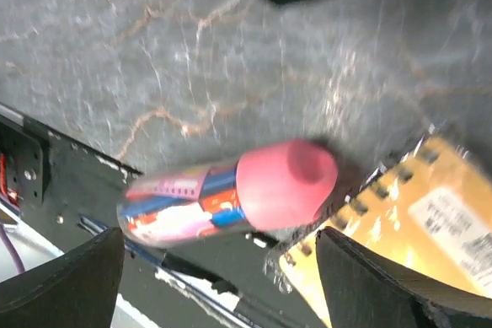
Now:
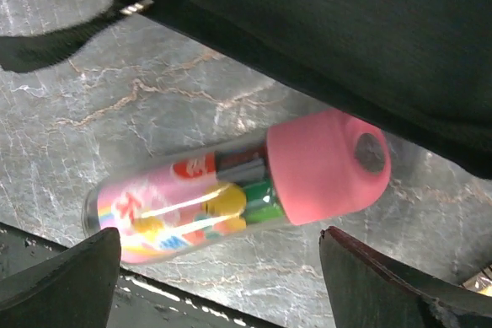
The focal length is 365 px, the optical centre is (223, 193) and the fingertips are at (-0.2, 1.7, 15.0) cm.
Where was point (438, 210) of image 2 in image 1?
[361, 108]
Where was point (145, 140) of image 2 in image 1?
[150, 57]
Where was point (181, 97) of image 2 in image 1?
[175, 17]
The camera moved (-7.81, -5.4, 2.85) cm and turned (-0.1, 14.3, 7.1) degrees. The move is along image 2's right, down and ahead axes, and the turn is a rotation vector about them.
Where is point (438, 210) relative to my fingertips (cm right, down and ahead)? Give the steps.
In image 1: (361, 108)
Lens distortion: small
With the camera's turn undone = (361, 108) rotated by (0.1, -14.3, -7.1) degrees = (254, 102)
Shift in x = 254 - 438 = -184 px
Pixels from centre = 254 - 223 = 31 px
Depth = (focal length * move right - pixels from centre * move ahead) / shift = (365 * (-7.81) - 31 * 2.85) / (-184) = (-2850.65 - 88.35) / (-184) = -2939 / (-184) = 16.0 cm
Right of the camera = (x - centre x) * depth / focal length = (438 - 223) * 16.0 / 365 = 9.4 cm
Down from the camera = (y - centre y) * depth / focal length = (210 - 193) * 16.0 / 365 = 0.7 cm
From the fingertips = (right, down, depth) - fingertips = (9.4, 0.7, 16.0) - (-0.2, 1.7, 15.0) = (9.6, -1.0, 1.0) cm
Would the fingertips close on that exact spot? no
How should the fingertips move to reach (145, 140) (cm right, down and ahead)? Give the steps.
In image 1: (150, 57)
Lens distortion: small
With the camera's turn undone = (150, 57) rotated by (0.1, -14.3, -7.1) degrees = (29, 60)
Shift in x = 29 - 145 = -116 px
Pixels from centre = 29 - 223 = -194 px
Depth = (focal length * move right - pixels from centre * move ahead) / shift = (365 * (-7.81) - (-194) * 2.85) / (-116) = (-2850.65 - (-552.9)) / (-116) = -2297.75 / (-116) = 19.8 cm
Right of the camera = (x - centre x) * depth / focal length = (145 - 223) * 19.8 / 365 = -4.2 cm
Down from the camera = (y - centre y) * depth / focal length = (140 - 193) * 19.8 / 365 = -2.9 cm
From the fingertips = (right, down, depth) - fingertips = (-4.2, -2.9, 19.8) - (-0.2, 1.7, 15.0) = (-4.0, -4.6, 4.8) cm
Would the fingertips close on that exact spot? no
